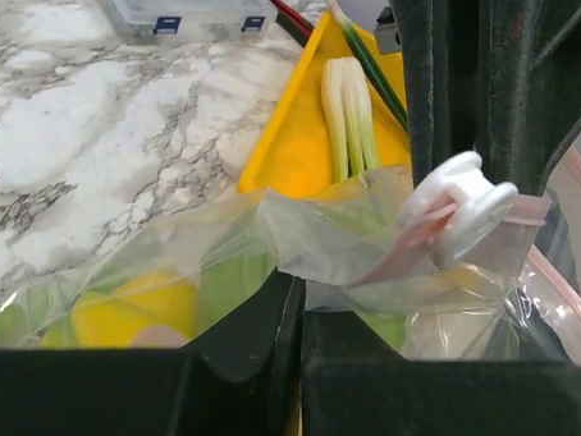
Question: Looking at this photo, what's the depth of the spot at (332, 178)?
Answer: Roughly 56.0 cm.

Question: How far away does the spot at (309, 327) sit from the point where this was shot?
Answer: Roughly 9.1 cm.

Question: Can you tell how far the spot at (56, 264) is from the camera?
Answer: Roughly 38.1 cm.

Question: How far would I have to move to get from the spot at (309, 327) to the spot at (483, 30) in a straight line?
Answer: Roughly 6.2 cm.

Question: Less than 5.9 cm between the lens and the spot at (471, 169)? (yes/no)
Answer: No.

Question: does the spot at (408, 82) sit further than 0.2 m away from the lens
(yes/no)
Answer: No.

